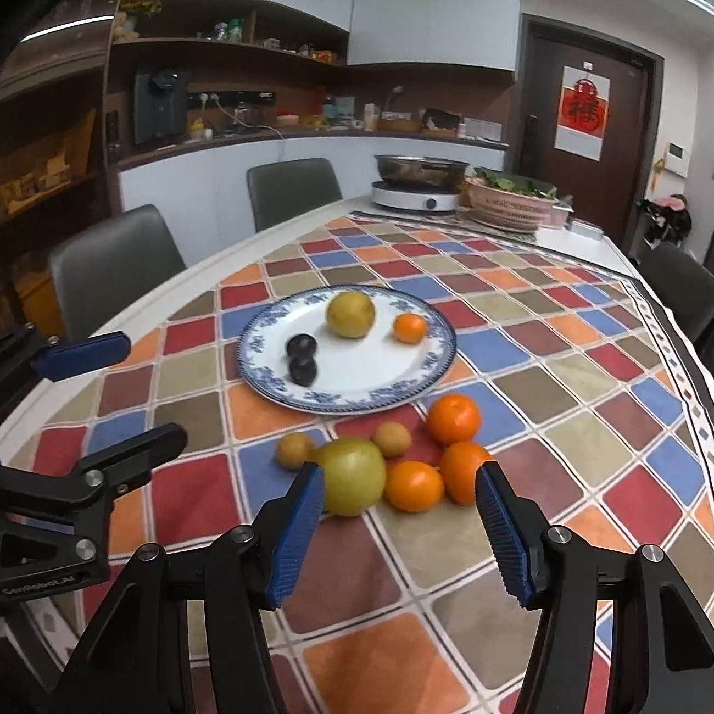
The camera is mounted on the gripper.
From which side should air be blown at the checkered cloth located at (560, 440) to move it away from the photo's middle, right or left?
left

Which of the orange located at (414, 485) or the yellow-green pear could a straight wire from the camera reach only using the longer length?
the yellow-green pear

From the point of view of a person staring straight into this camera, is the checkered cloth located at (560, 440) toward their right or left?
left

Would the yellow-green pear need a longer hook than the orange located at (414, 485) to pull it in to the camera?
yes

